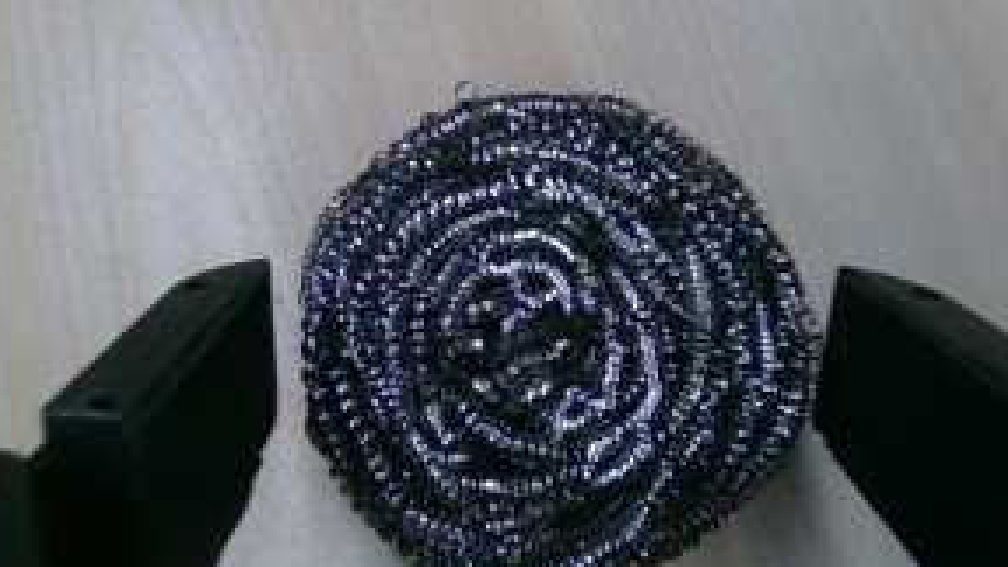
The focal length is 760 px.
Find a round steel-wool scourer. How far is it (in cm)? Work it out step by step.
Pixel: (554, 355)
Edges: (350, 497), (741, 185)
Size in pixels = sqrt((741 - 350)^2 + (497 - 185)^2) = 500 px
Actual size ≈ 5.7 cm
Depth = focal length * actual size / size in pixels = 760 * 5.7 / 500 = 8.7 cm
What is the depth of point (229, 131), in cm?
12.6
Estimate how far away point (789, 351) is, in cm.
8.1
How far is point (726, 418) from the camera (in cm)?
8.0
